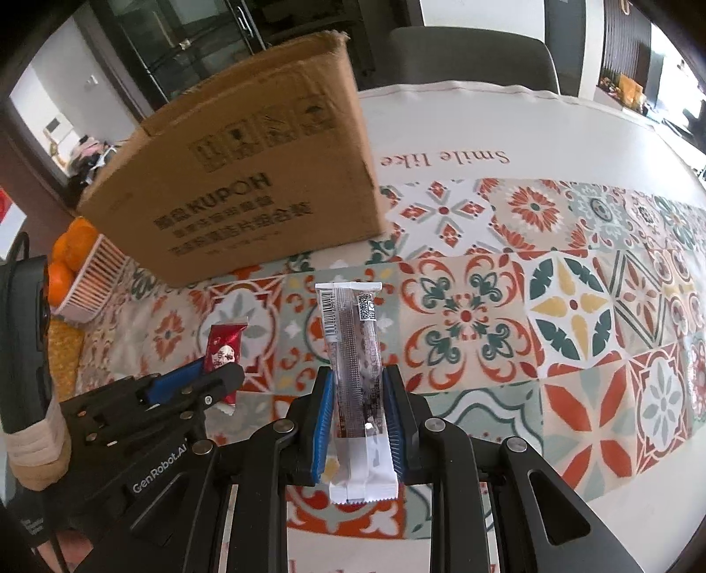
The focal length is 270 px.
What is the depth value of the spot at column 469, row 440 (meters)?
It's roughly 0.07m from the lens.

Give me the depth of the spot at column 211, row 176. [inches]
I'd estimate 5in.

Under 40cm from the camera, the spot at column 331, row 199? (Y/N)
Y

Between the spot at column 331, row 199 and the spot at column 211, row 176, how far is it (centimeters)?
About 8cm apart.

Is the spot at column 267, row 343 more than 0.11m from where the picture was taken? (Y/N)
Y

